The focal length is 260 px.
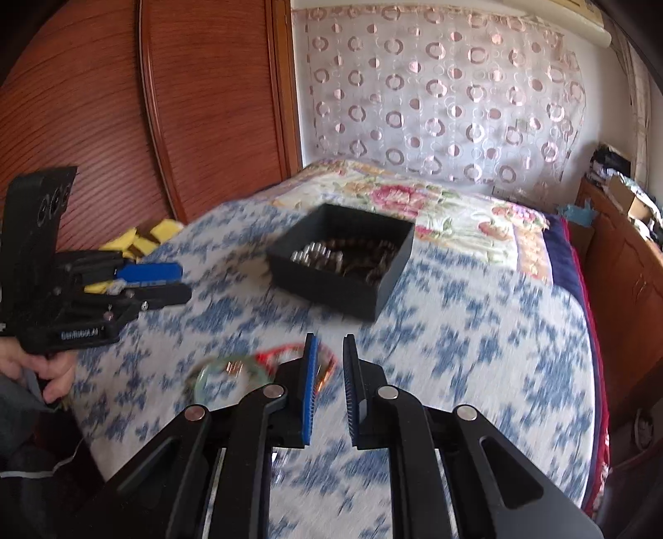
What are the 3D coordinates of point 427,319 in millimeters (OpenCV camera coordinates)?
(102, 42, 252)

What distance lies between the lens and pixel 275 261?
264 mm

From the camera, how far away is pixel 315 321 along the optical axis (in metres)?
0.260

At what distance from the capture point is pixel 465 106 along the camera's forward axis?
1354mm

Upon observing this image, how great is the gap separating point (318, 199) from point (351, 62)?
147.5cm

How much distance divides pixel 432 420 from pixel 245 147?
128.3cm

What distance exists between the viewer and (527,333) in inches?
8.70

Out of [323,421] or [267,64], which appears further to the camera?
[267,64]

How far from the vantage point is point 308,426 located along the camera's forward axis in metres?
0.069

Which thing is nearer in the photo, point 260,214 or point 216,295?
point 216,295

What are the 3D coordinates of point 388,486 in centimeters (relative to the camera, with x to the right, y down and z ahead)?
(4.2, 15.0, 13.7)

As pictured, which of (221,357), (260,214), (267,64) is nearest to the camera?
(221,357)

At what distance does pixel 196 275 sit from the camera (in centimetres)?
32.8

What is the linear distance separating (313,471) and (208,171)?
3.642 ft

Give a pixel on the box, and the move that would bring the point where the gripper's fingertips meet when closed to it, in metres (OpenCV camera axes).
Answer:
[344, 286], offset (0.012, -0.030, 0.104)

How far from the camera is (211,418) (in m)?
0.066

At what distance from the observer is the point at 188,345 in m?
0.240

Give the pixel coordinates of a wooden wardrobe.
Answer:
(124,125)

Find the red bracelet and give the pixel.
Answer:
(286, 353)

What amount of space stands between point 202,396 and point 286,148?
4.649 ft
